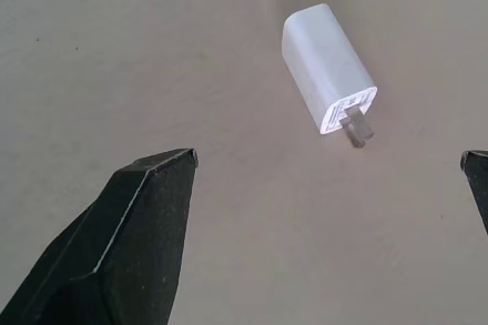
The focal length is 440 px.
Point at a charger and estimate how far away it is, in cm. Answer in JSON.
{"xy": [329, 71], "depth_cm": 19.6}
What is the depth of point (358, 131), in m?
0.210
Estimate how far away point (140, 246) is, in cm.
7.0
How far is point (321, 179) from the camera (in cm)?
19.9
